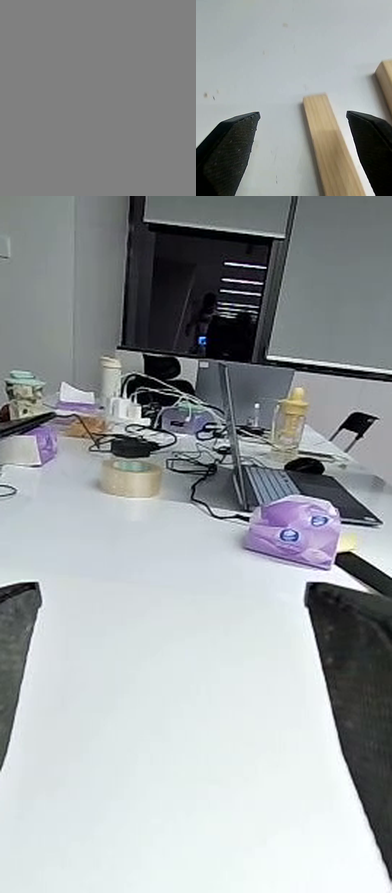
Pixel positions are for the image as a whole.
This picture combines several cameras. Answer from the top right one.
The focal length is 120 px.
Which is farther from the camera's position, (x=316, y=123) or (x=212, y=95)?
(x=212, y=95)

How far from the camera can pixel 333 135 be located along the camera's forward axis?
3.93 inches

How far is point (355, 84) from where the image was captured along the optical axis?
0.133 meters

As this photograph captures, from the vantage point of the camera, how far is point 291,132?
10.8 cm

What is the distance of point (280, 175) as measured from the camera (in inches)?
3.50

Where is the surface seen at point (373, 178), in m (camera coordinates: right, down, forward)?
(0.042, 0.043, 0.061)

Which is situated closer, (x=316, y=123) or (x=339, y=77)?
(x=316, y=123)

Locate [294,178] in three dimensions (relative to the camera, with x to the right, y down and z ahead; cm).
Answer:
(0.0, 5.9, 8.7)

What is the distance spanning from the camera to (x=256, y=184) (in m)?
0.087

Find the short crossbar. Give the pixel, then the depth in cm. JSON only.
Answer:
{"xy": [328, 142], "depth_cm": 9.7}

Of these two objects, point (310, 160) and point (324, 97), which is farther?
point (324, 97)

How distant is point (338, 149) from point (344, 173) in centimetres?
1.7

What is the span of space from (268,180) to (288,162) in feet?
0.061

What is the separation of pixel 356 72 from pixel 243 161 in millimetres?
143

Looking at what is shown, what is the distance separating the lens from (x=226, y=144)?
2.37 inches

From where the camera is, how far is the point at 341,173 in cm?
8.3

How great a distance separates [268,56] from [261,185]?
0.153m

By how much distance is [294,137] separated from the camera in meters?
0.105
